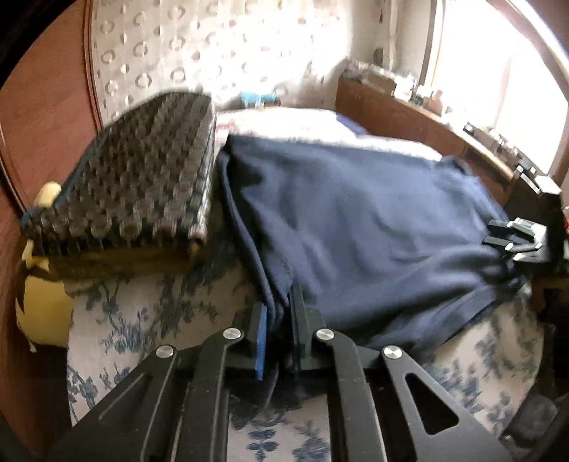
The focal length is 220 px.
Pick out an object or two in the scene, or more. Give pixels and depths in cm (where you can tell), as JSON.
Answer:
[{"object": "dark ring-patterned cloth", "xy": [135, 185]}, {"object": "blue floral cover", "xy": [142, 320], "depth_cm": 13.1}, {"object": "navy blue garment", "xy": [355, 227], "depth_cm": 19.2}]

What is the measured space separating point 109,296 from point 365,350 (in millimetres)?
186

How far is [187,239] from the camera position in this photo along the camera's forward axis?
12.9 centimetres

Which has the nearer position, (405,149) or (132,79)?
(405,149)

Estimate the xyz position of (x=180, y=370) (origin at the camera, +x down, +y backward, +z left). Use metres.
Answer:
(0.045, -0.060, 0.034)

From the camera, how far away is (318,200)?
206mm

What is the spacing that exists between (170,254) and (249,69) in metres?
2.04

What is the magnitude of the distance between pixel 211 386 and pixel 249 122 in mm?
1278

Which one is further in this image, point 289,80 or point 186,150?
point 289,80

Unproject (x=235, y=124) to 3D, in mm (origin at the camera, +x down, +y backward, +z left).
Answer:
(-630, -1079, 244)

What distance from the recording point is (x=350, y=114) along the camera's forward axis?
1.83m

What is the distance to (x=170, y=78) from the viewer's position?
1.31m

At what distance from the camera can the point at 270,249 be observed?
0.15 m

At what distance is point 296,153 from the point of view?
0.835 feet

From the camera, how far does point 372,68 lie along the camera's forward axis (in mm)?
1339

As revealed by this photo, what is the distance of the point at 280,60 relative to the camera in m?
1.50

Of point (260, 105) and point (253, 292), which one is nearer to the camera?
point (253, 292)

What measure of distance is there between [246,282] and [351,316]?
8.1 centimetres
